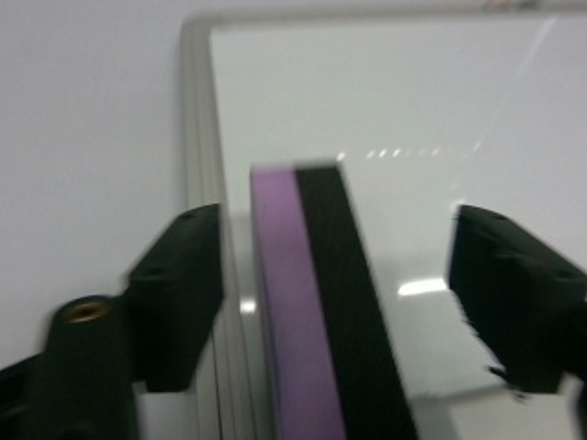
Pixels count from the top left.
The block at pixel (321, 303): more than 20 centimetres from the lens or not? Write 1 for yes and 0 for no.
0
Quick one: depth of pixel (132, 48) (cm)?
25.1
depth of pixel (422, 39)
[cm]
26.1
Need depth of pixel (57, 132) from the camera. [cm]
20.6
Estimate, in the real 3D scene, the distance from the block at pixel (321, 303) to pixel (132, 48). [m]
0.227
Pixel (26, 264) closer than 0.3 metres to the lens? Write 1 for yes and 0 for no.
1
